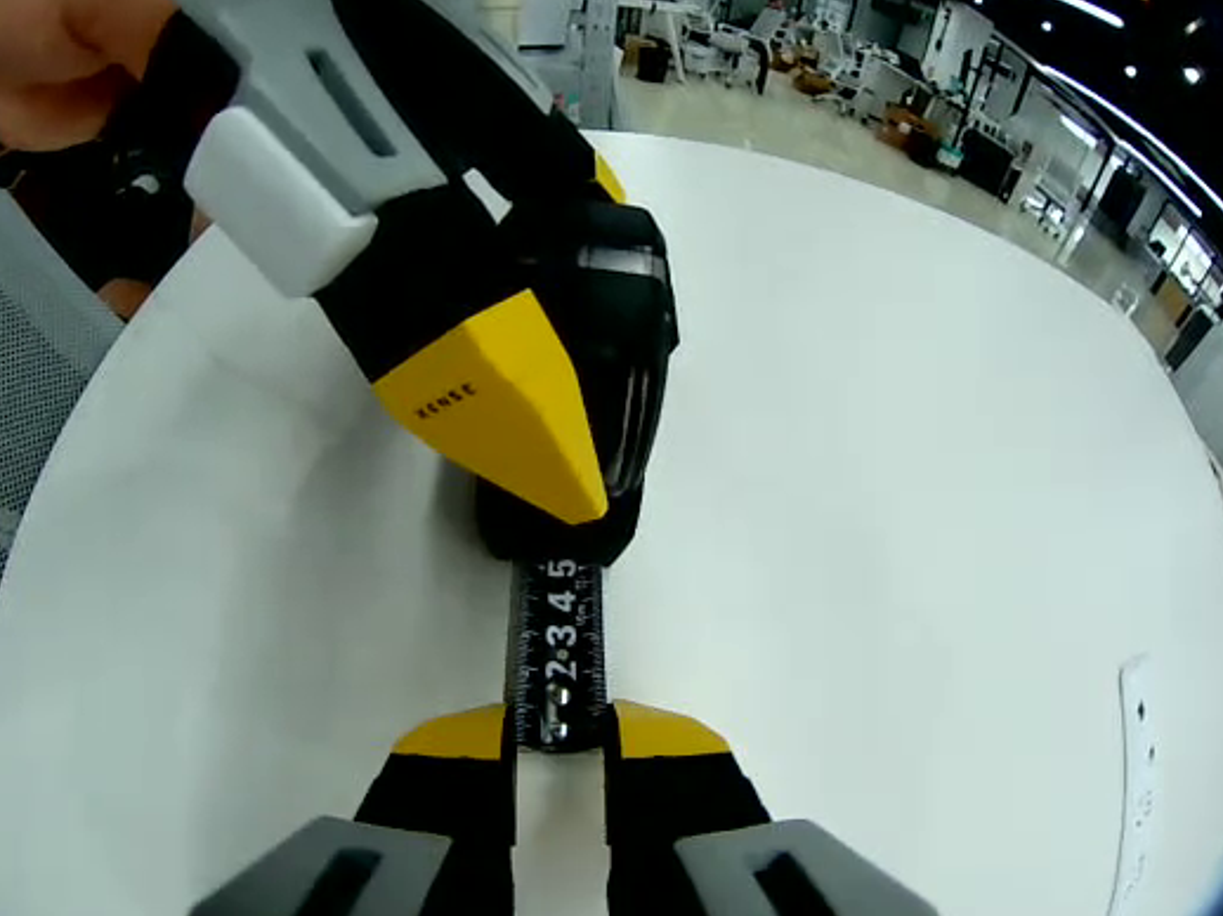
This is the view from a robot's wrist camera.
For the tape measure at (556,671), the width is 2.3 cm.
